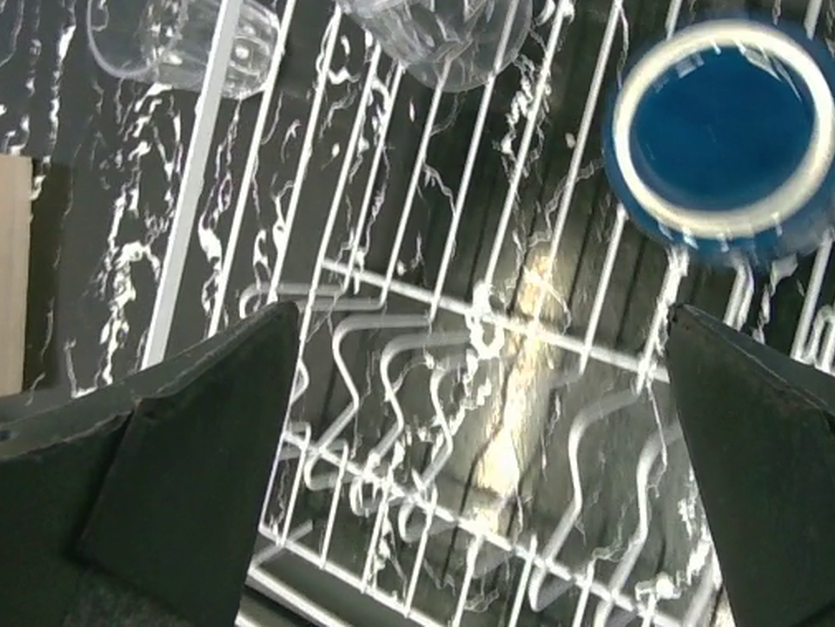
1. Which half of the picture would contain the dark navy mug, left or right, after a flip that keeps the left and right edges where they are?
right
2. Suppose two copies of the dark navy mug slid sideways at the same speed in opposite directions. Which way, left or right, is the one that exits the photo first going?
right
